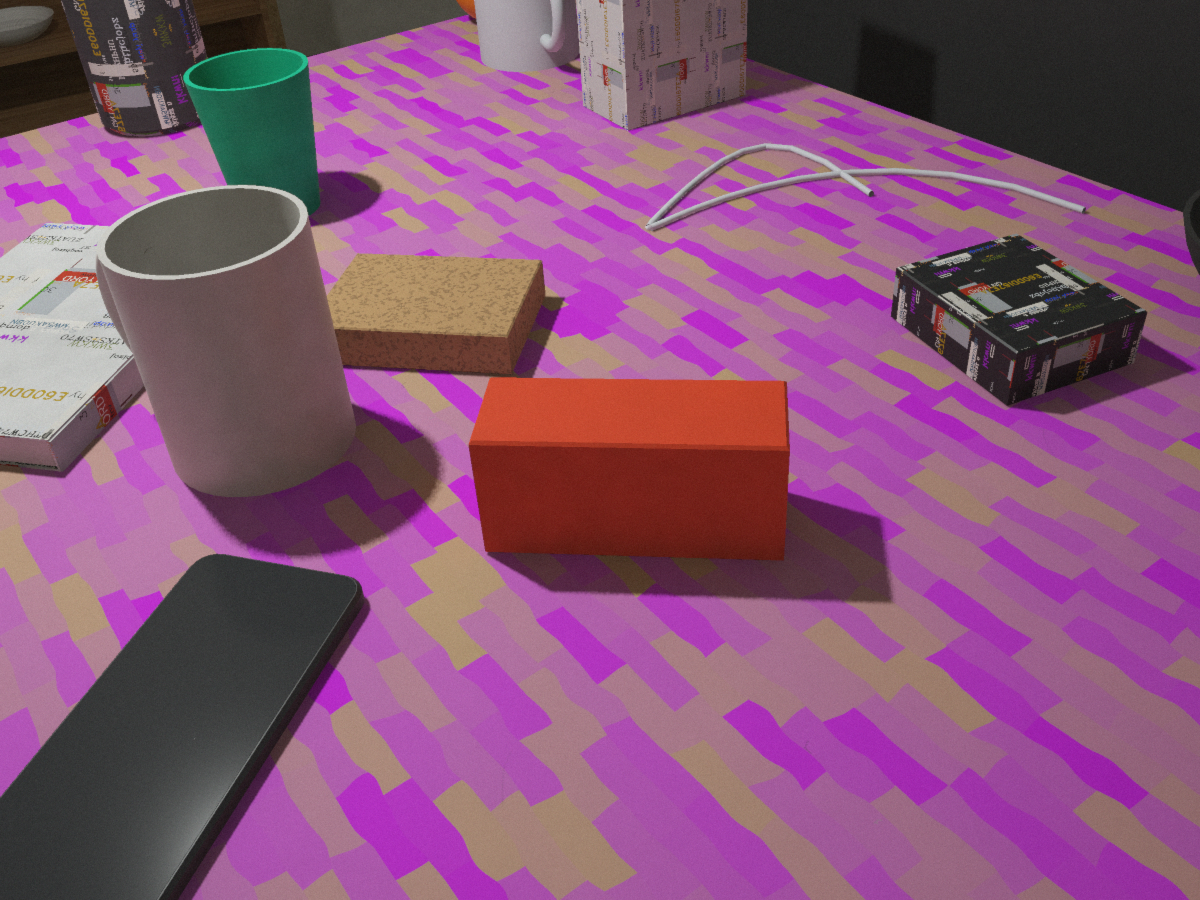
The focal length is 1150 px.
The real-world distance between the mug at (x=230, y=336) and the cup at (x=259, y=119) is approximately 10 inches.
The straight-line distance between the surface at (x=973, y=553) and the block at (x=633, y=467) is 5 inches.
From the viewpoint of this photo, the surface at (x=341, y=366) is 20 inches away.
